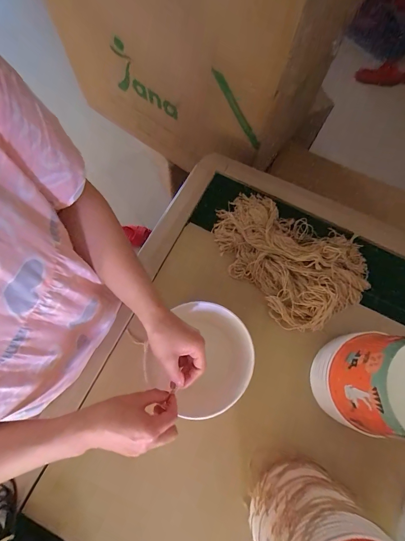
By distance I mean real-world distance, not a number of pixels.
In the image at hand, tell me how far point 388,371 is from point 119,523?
470 mm

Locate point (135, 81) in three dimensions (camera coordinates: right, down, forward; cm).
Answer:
(-17.4, -48.9, 76.8)

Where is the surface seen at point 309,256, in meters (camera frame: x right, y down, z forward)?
(0.201, -0.026, 0.559)

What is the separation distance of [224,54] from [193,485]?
76.9 centimetres

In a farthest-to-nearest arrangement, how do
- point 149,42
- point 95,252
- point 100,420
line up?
point 149,42, point 95,252, point 100,420

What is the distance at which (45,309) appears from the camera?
0.322 metres

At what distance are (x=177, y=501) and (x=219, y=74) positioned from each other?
2.586 feet

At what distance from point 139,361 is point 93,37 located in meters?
0.791

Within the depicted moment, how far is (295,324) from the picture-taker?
1.840ft

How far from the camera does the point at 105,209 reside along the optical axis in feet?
1.346

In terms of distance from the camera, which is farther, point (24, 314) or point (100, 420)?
point (100, 420)

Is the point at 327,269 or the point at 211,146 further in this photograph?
the point at 211,146

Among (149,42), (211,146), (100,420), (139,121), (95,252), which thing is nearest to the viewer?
(100,420)

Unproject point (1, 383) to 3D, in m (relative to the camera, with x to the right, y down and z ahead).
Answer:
(-0.203, 0.114, 0.300)

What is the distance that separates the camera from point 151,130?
874 millimetres

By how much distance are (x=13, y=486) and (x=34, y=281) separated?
0.426m

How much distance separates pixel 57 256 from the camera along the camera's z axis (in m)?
0.314

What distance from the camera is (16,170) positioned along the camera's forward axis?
0.260 metres

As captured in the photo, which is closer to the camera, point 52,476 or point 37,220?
point 37,220

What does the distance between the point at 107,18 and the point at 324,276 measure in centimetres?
74.7

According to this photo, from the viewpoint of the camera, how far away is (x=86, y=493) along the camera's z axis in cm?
48.4

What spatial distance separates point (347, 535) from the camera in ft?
1.058

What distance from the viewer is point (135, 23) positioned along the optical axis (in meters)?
0.641
